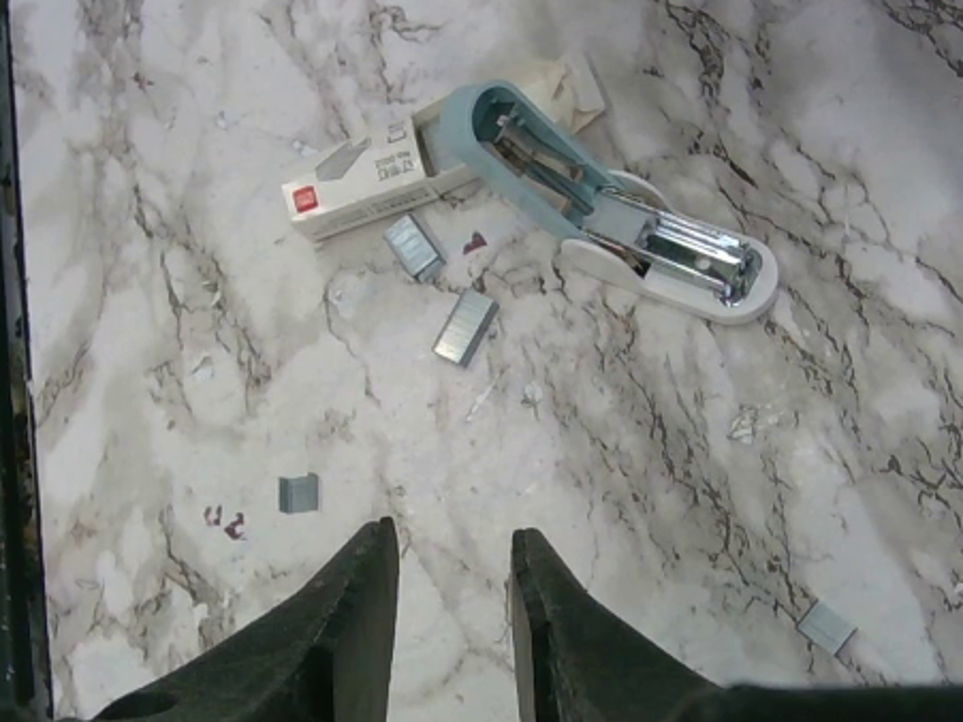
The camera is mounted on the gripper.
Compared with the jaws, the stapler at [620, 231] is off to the right.
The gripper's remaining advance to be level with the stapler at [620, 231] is 14 cm.
